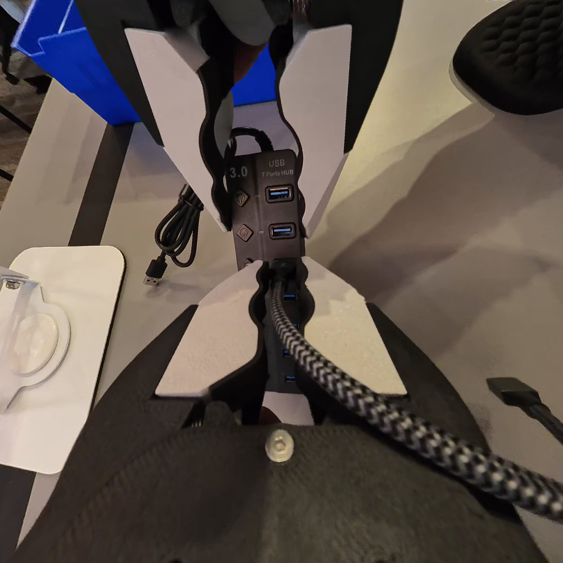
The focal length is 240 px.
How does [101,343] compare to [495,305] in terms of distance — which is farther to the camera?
[101,343]

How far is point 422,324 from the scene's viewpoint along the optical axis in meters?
0.197

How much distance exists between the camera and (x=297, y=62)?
0.080m

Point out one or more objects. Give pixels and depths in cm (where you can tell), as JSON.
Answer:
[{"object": "coiled thin black cable", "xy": [177, 231]}, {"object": "thick black-and-white braided cable", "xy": [342, 388]}, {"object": "white rounded board", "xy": [75, 304], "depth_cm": 26.2}, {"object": "pale grey table", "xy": [442, 243], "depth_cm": 21.1}, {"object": "blue plastic bin", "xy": [75, 61], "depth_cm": 24.8}]

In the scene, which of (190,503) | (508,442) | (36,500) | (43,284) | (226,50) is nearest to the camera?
(190,503)

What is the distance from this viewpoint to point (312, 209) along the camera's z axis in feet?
0.424

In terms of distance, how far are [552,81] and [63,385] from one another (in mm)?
544

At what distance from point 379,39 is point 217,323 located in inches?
4.16

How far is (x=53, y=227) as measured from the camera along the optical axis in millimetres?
304

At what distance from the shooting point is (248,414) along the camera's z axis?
0.191m

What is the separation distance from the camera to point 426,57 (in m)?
0.265

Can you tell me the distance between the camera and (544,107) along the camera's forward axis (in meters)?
0.218

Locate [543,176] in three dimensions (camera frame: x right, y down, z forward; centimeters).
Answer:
(23.2, -9.3, 20.9)

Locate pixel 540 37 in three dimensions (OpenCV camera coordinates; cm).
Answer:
(24.5, -23.1, 22.3)

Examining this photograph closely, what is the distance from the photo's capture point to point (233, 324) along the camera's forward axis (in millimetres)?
84

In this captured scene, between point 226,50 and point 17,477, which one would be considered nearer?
point 226,50

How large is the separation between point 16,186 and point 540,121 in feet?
2.085

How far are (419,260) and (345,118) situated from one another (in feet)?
0.525
